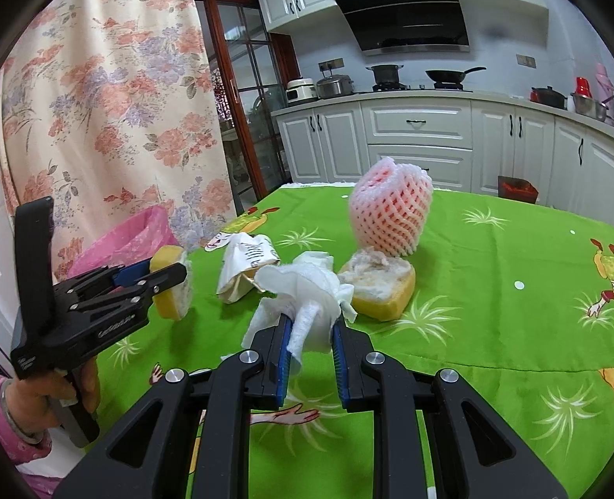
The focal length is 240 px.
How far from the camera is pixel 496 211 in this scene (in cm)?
27.0

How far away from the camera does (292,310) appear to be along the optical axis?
0.11m

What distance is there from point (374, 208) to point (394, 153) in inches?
59.59

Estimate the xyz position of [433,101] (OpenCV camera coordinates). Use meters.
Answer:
(0.761, -0.906, 1.117)

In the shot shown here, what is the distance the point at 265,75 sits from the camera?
6.031 ft

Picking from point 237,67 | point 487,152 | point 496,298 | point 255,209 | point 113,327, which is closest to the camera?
point 113,327

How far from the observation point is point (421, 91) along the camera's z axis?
111.3 centimetres

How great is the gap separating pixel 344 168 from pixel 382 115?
52.5 cm

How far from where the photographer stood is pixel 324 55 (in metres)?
1.72

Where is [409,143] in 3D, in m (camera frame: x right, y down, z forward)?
(0.667, -0.696, 1.377)

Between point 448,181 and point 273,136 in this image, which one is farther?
point 273,136

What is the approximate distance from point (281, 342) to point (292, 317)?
0.084ft

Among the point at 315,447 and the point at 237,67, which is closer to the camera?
the point at 315,447

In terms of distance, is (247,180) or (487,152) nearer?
(487,152)

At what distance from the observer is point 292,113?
1.71 metres

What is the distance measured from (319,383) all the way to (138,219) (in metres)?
0.51

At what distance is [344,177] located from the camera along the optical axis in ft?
5.99

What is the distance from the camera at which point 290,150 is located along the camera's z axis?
1.94m

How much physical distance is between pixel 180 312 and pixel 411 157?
5.302 ft

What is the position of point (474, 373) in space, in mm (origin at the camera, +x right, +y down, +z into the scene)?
(118, 87, 123)

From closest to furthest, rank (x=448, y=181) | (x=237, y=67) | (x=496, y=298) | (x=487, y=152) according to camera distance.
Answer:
(x=496, y=298)
(x=487, y=152)
(x=448, y=181)
(x=237, y=67)

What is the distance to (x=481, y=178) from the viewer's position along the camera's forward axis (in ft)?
3.93

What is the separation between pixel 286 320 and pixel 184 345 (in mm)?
175
